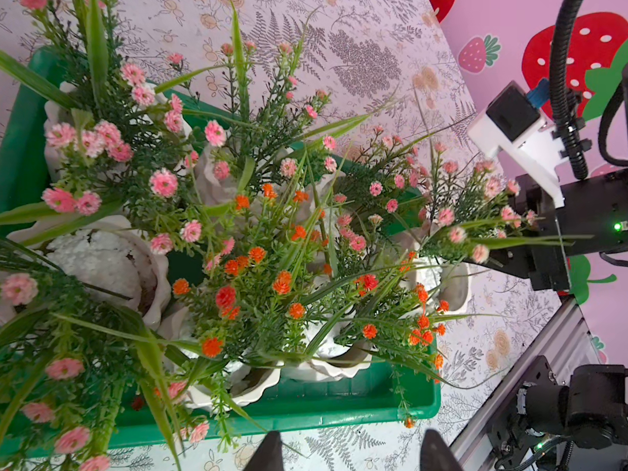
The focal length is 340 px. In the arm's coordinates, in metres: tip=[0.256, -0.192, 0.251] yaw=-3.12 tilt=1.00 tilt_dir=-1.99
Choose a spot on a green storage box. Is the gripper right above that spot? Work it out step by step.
Green storage box: at (295, 405)
Spot straight below the gripper: (194, 415)
Error right in the image ~ 0.082 m
Error up in the image ~ 0.006 m
Image right, in the arm's axes = (cos(yaw), sin(yaw)) = (cos(-3.12), sin(-3.12)) = (-1.000, -0.022)
Image up, in the arm's axes = (-sin(yaw), cos(yaw)) = (0.022, -1.000)
Move = error right * image right + error up * image up = 0.082 * (-1.000, -0.022) + 0.006 * (0.022, -1.000) = (-0.082, -0.008) m
Target = tip + move = (0.256, -0.192) + (-0.082, -0.008) = (0.174, -0.200) m
Length of the move = sqrt((-0.082)**2 + (-0.008)**2) = 0.082 m
Lined up (within 0.02 m)? 0.082 >= 0.02, so no
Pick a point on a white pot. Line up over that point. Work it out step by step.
White pot: at (134, 275)
Spot straight below the gripper: (194, 415)
Error right in the image ~ -0.062 m
Error up in the image ~ 0.084 m
Image right, in the arm's axes = (cos(yaw), sin(yaw)) = (cos(-3.12), sin(-3.12)) = (-1.000, -0.022)
Image up, in the arm's axes = (-sin(yaw), cos(yaw)) = (0.022, -1.000)
Move = error right * image right + error up * image up = -0.062 * (-1.000, -0.022) + 0.084 * (0.022, -1.000) = (0.064, -0.083) m
Target = tip + move = (0.256, -0.192) + (0.064, -0.083) = (0.320, -0.275) m
Length of the move = sqrt(0.064**2 + (-0.083)**2) = 0.105 m
Lined up already (within 0.02 m)? 0.105 >= 0.02, so no
